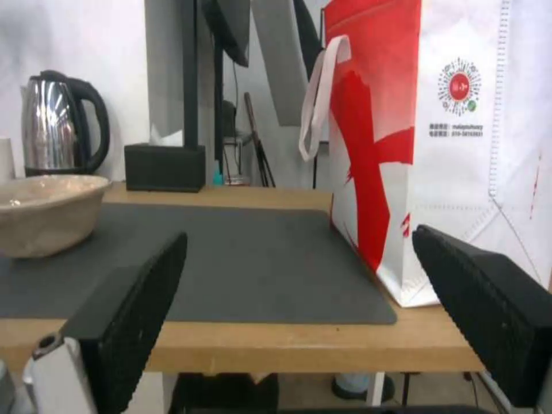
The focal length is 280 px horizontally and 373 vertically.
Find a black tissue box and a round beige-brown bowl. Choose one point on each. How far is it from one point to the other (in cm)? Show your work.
Black tissue box: at (154, 168), depth ≈ 78.2 cm
Round beige-brown bowl: at (49, 211), depth ≈ 35.5 cm
Offset across the image ≈ 10.0 cm
Depth offset = 78.2 − 35.5 = 42.7 cm
Total distance = √(offset across the image² + depth offset²) = √(10.0² + 42.7²) = 43.9 cm
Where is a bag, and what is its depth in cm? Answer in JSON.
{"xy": [407, 85], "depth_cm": 29.9}
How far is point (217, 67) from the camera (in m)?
1.34
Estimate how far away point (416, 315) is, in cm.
31.4
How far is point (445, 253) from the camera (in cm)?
9.9
